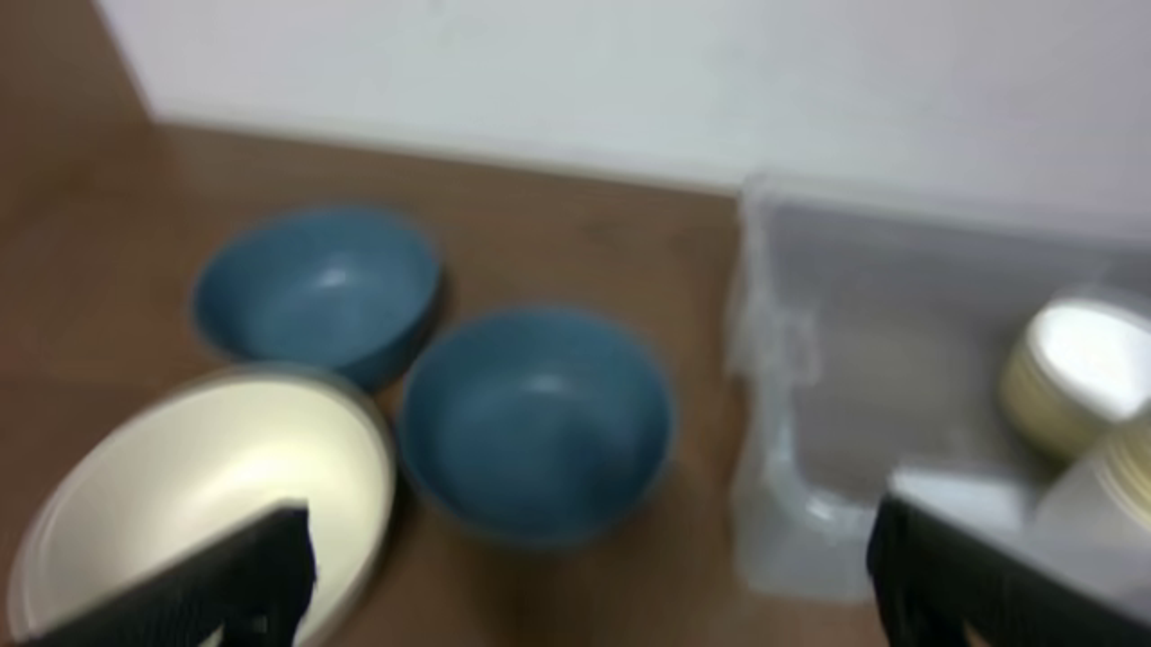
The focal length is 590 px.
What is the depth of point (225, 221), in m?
0.534
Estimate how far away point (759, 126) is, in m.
0.586
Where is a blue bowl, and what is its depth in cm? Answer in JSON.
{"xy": [536, 414], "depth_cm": 42.3}
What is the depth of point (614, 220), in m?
0.568
